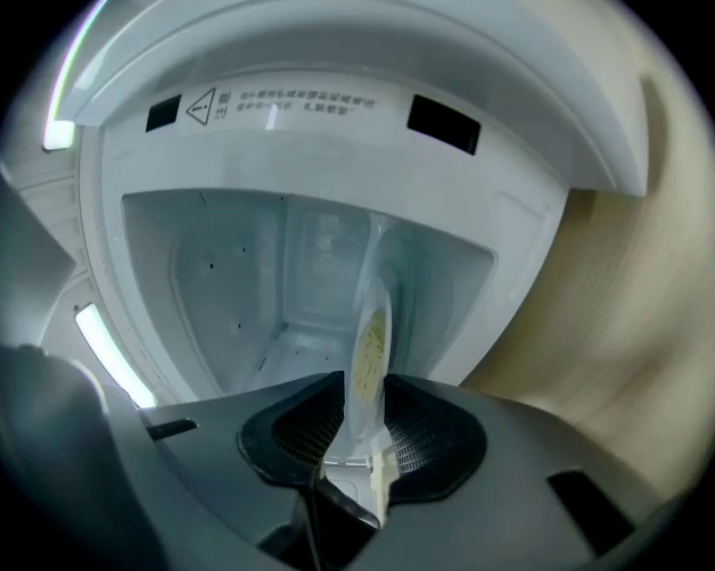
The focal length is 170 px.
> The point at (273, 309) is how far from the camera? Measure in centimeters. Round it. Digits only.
34
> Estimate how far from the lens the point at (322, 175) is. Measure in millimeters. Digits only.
45
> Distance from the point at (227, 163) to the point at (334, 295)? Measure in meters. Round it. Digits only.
0.34
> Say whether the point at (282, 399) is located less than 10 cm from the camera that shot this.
yes
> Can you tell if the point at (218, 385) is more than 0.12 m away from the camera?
yes
